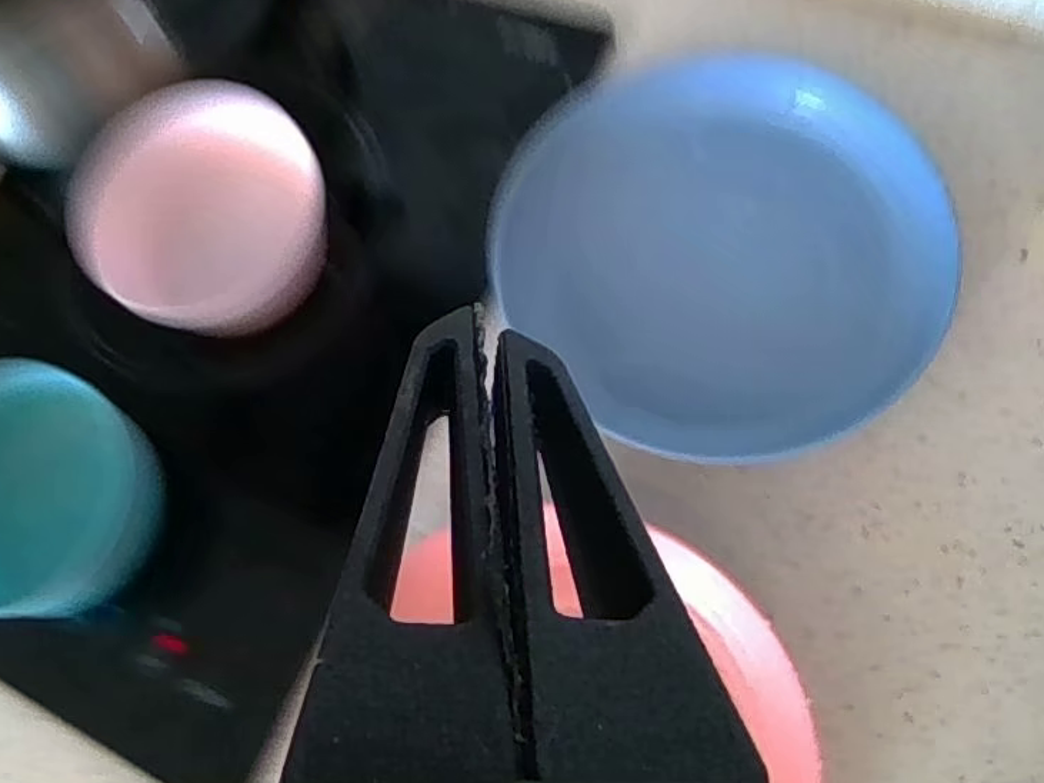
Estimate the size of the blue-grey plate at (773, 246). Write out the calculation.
Physical span ≈ 20.7 cm
Edge pixels: (510, 324), (948, 195)
Span in the image = √((948 − 510)² + (324 − 195)²) = 457 px
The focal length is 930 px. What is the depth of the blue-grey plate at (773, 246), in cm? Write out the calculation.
Depth = focal length × physical span / span in the image = 930 × 20.7 / 457 = 42.1 cm
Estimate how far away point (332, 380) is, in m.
0.469
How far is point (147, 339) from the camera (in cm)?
49.9
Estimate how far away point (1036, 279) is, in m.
0.416
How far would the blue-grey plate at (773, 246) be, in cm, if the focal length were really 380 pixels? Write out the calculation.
Depth = focal length × physical span / span in the image = 380 × 20.7 / 457 = 17.2 cm
